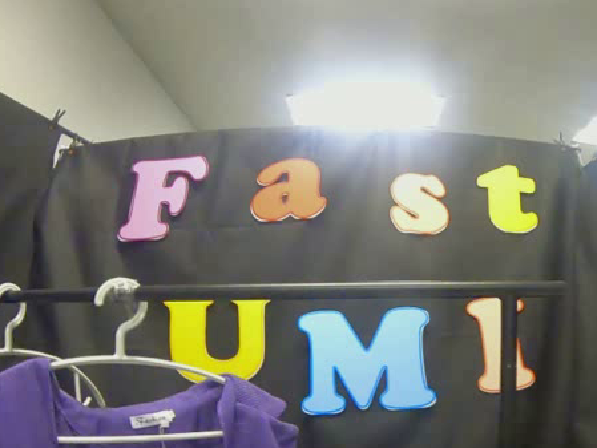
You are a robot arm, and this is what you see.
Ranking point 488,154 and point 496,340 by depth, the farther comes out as point 488,154.
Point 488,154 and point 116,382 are 56.7 inches apart.
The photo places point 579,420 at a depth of 32.5 inches.
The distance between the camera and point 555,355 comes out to 38.2 inches.
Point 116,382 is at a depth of 42.5 inches.
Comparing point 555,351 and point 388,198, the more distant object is point 388,198.
